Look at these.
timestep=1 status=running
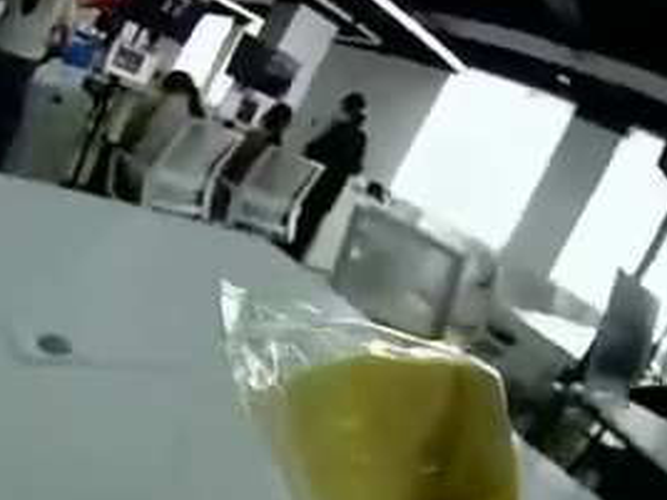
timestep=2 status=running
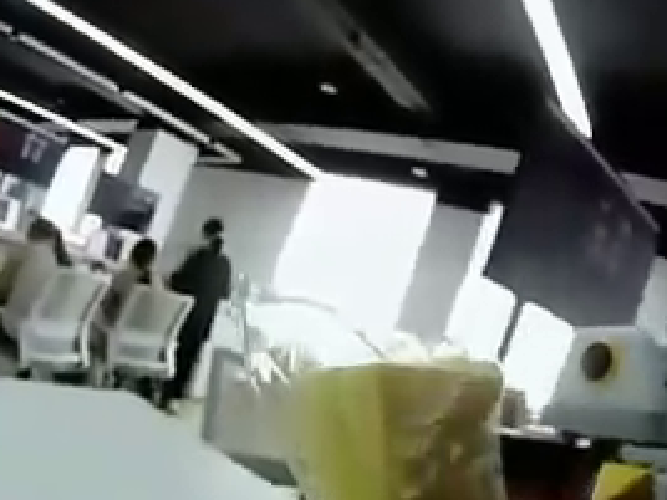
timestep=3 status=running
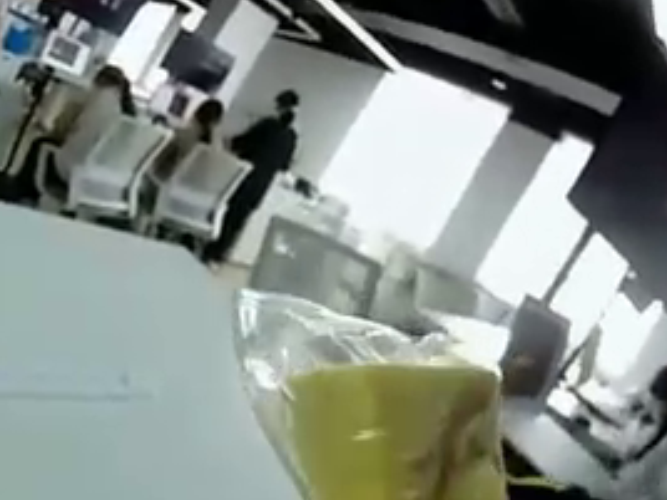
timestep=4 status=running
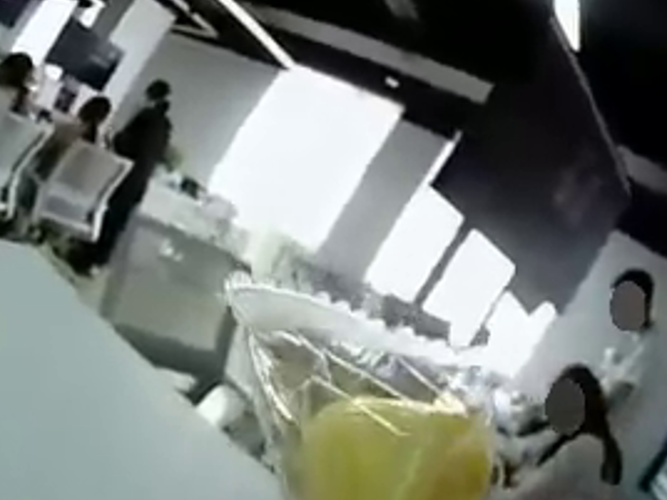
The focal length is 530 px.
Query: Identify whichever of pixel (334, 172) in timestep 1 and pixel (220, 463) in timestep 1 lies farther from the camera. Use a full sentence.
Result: Between pixel (220, 463) in timestep 1 and pixel (334, 172) in timestep 1, the one that lies farther from the camera is pixel (334, 172) in timestep 1.
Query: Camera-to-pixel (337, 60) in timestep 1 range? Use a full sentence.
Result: Seen from the camera, pixel (337, 60) in timestep 1 lies at a depth of 6.38 meters.
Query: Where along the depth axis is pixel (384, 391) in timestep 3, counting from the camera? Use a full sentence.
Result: The z-distance from the camera to pixel (384, 391) in timestep 3 is 0.12 meters.
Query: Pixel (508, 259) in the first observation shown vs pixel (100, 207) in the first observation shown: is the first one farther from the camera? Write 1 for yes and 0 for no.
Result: 1
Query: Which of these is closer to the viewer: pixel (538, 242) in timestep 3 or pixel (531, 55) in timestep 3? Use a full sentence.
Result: In the depth comparison of pixel (538, 242) in timestep 3 and pixel (531, 55) in timestep 3, the closer one is pixel (531, 55) in timestep 3.
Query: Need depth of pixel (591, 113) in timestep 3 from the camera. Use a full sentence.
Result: Seen from the camera, pixel (591, 113) in timestep 3 lies at a depth of 4.22 meters.
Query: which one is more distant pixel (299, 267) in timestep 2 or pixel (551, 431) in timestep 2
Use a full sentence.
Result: Measured from the camera, the farther of pixel (299, 267) in timestep 2 and pixel (551, 431) in timestep 2 is pixel (299, 267) in timestep 2.
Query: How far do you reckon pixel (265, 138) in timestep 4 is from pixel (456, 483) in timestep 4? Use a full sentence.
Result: Pixel (265, 138) in timestep 4 and pixel (456, 483) in timestep 4 are 5.35 meters apart.
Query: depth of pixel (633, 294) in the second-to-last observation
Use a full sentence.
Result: Relative to the camera, pixel (633, 294) in the second-to-last observation sits at a depth of 1.60 meters.
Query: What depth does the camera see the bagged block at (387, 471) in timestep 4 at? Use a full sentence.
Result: The z-distance from the camera to the bagged block at (387, 471) in timestep 4 is 0.11 meters.
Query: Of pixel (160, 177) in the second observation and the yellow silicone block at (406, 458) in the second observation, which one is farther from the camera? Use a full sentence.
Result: Between the yellow silicone block at (406, 458) in the second observation and pixel (160, 177) in the second observation, the greater distance from the camera belongs to pixel (160, 177) in the second observation.
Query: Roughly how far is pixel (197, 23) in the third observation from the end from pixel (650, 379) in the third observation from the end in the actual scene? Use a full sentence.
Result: The actual distance between pixel (197, 23) in the third observation from the end and pixel (650, 379) in the third observation from the end is close to 3.95 meters.
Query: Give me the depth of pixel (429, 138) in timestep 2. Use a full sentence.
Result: The range from the camera to pixel (429, 138) in timestep 2 is 4.25 meters.
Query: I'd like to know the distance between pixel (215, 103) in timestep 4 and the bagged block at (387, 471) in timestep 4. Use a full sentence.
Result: The distance of pixel (215, 103) in timestep 4 from the bagged block at (387, 471) in timestep 4 is about 5.83 meters.
